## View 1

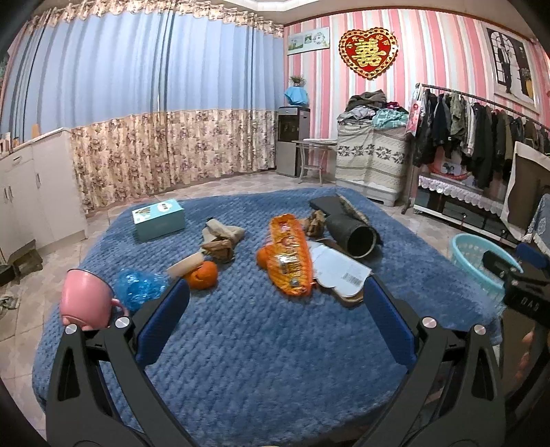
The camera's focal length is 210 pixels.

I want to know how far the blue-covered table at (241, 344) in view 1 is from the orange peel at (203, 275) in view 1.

~0.110 metres

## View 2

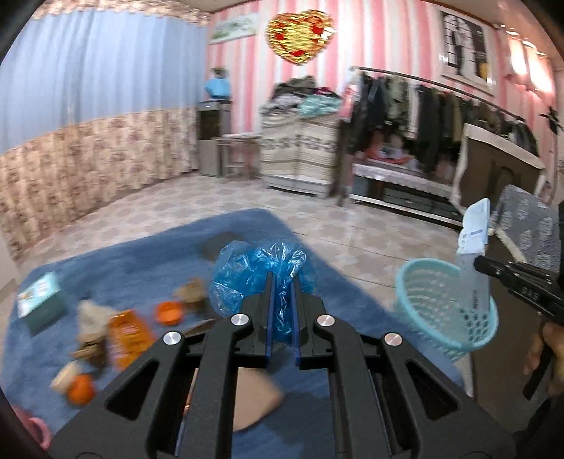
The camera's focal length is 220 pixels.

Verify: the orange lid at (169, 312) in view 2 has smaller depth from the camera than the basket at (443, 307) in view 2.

Yes

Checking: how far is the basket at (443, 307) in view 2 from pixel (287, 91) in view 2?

My estimate is 2.117 metres.

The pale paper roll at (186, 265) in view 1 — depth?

0.273 metres from the camera.

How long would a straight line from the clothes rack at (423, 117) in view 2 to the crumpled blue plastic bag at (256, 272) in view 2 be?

The distance is about 1.961 metres.

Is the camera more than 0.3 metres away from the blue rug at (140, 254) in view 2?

Yes

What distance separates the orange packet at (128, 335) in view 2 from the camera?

Roughly 0.183 metres from the viewpoint.

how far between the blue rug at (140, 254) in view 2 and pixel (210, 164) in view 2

Looks like 2.585 metres.

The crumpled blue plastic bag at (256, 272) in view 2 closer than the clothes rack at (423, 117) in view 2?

Yes

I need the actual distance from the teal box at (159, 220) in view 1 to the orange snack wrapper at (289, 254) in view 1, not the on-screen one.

~0.268 metres

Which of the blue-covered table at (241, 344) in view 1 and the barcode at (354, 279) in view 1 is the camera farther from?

The barcode is more distant.

